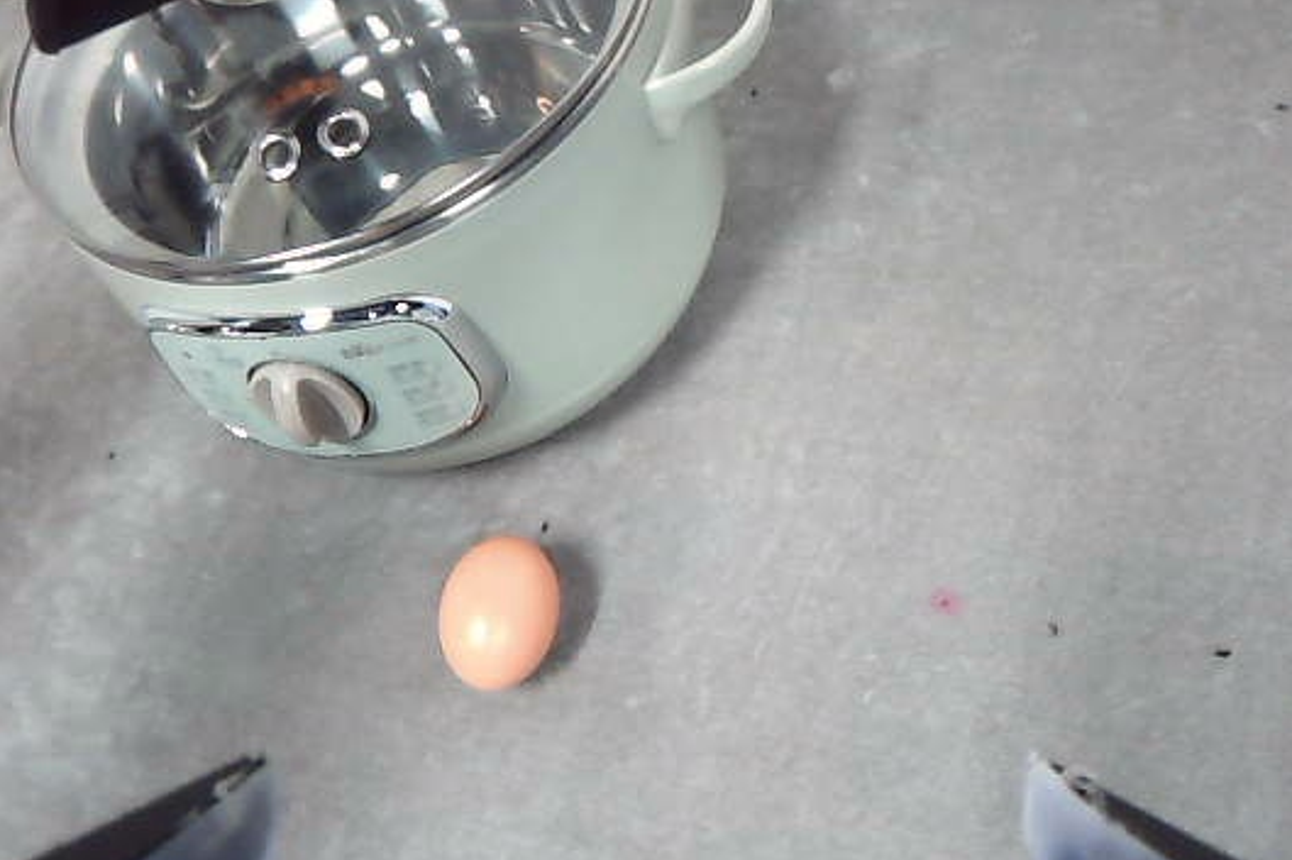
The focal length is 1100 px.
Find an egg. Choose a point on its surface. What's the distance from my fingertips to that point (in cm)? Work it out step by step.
Where the fingertips would meet: pixel (675, 785), depth ≈ 13.4 cm
Egg: pixel (499, 614), depth ≈ 38.5 cm
Ahead = object depth - fingertip depth = 38.5 - 13.4 = 25.1 cm
Right of the fingertips ≈ -6.2 cm
Down from the fingertips ≈ -1.2 cm
Straight-line distance = √(ahead² + right² + down²) = √(25.1² + (-6.2)² + (-1.2)²) = 25.9 cm
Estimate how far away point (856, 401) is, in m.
0.43
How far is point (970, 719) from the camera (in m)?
0.37
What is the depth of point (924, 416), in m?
0.42
